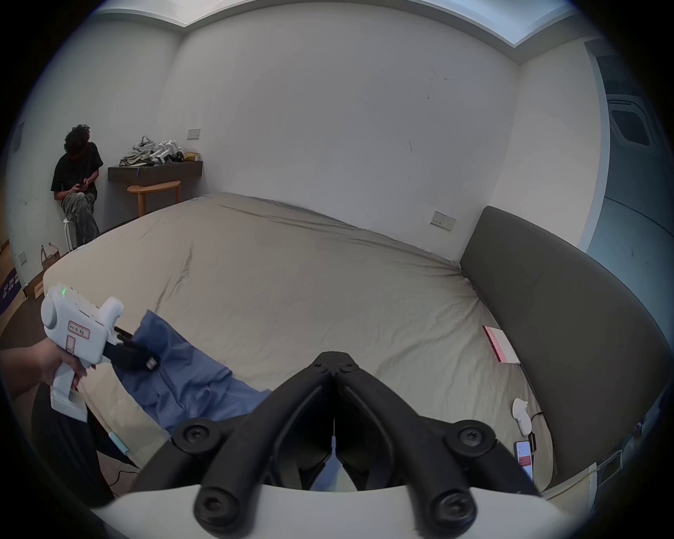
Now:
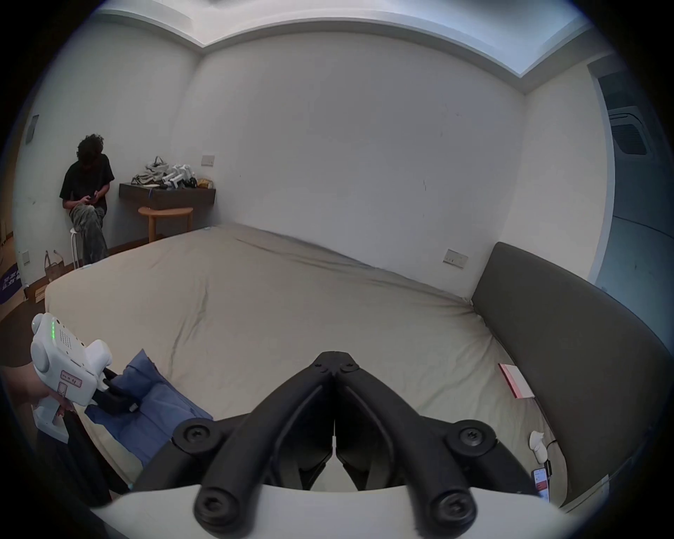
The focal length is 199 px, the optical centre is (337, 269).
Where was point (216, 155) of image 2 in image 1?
[201, 128]
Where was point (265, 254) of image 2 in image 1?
[250, 217]
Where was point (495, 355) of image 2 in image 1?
[480, 317]
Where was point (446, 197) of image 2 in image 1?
[432, 159]
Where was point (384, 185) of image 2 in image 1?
[369, 147]
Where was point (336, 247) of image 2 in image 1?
[322, 209]
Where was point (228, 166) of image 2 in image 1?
[214, 137]
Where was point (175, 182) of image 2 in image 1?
[162, 158]
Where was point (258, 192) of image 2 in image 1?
[244, 160]
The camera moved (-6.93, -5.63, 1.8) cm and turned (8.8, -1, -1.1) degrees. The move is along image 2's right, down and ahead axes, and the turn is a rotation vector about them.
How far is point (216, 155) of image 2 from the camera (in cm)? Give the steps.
Match in image 1: (201, 128)
Lens distortion: too large to triangulate
Estimated depth ~ 136.2 cm
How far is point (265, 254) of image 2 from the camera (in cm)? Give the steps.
Match in image 1: (250, 217)
Lens distortion: too large to triangulate
Estimated depth ~ 108.4 cm
